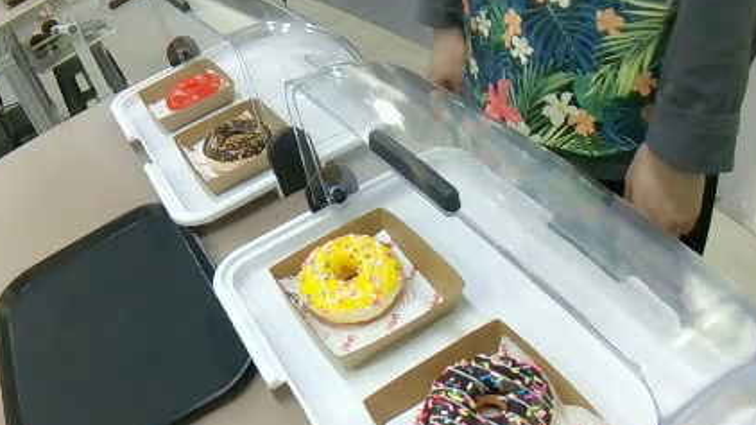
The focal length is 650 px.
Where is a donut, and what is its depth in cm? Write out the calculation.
Pixel: (352, 275)
Edges: (300, 279), (402, 279)
Apparent size = 402 - 300 = 102 px
Physical size ≈ 9.2 cm
Distance from the camera = focal length · physical size / apparent size = 650 · 9.2 / 102 = 58.6 cm
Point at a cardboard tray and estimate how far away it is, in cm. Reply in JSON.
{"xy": [427, 260], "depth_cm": 56.8}
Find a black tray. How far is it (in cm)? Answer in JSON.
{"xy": [117, 341], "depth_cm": 65.3}
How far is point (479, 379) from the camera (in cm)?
44.6
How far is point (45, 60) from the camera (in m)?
2.322
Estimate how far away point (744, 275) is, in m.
1.321
